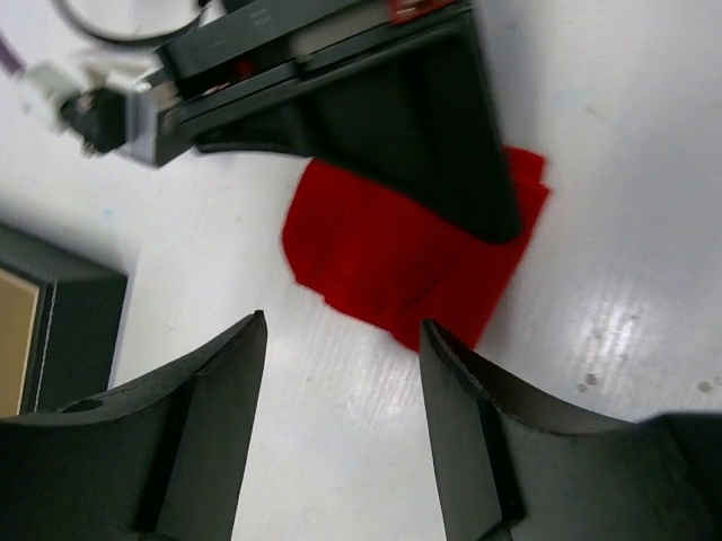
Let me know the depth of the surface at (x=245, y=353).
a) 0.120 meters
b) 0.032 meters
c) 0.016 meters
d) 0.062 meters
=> a)
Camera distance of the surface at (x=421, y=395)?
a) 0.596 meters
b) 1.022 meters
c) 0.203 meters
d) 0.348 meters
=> c)
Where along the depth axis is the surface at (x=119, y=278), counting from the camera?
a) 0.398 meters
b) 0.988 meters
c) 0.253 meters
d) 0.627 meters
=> c)
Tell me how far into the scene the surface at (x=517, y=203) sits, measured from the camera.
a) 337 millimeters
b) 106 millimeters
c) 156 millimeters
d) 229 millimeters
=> c)
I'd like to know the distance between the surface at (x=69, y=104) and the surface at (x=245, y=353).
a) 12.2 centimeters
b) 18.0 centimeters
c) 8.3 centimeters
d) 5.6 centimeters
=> a)
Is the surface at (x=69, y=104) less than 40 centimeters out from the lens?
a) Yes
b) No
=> a)
